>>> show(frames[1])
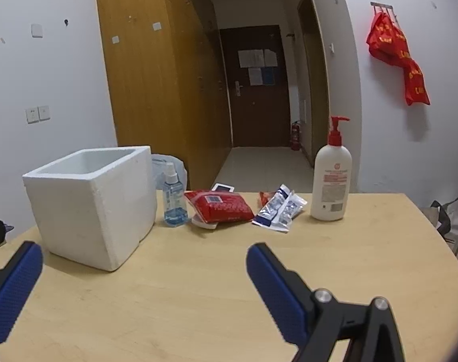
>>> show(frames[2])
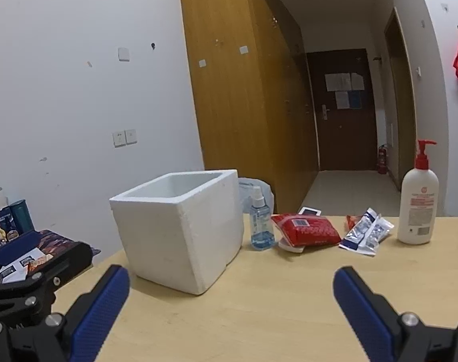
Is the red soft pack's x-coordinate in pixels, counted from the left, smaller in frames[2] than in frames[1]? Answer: no
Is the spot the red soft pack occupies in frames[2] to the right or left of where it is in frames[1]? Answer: right
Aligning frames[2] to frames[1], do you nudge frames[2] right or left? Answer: left
